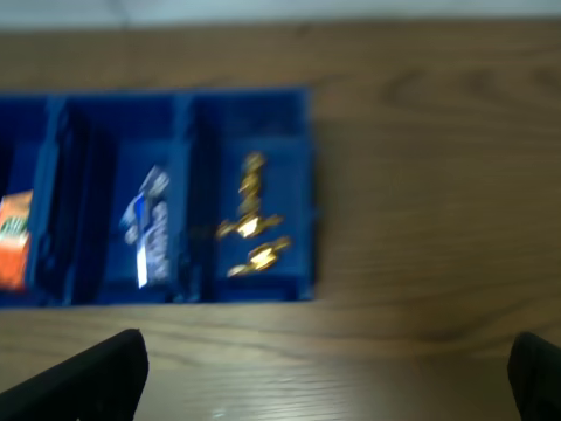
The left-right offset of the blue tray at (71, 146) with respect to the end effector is 0.21 meters left.
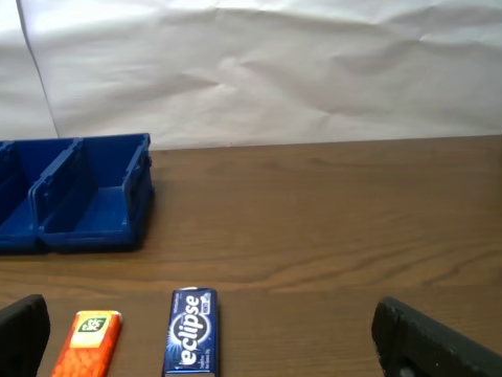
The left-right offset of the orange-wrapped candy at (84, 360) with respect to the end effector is 0.10 meters left.
